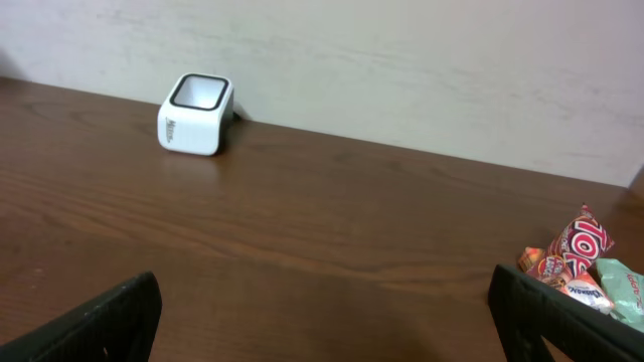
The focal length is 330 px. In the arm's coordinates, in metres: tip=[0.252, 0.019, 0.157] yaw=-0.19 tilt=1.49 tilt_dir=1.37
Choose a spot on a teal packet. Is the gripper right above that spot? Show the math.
Teal packet: pixel (622, 282)
Spot straight below the gripper: below the picture
Offset right in the picture ~ 0.323 m
Offset up in the picture ~ 0.171 m
Picture right, in the arm's axes = (cos(yaw), sin(yaw)) = (cos(-0.19), sin(-0.19)) = (0.982, -0.189)
Picture up, in the arm's axes = (-sin(yaw), cos(yaw)) = (0.189, 0.982)
Move = offset right * picture right + offset up * picture up = 0.323 * (0.982, -0.189) + 0.171 * (0.189, 0.982) = (0.350, 0.107) m
Goal = tip + move = (0.252, 0.019) + (0.350, 0.107) = (0.602, 0.126) m
Distance to move = sqrt(0.350**2 + 0.107**2) = 0.366 m
Lined up (within 0.02 m)? 0.366 >= 0.02, so no
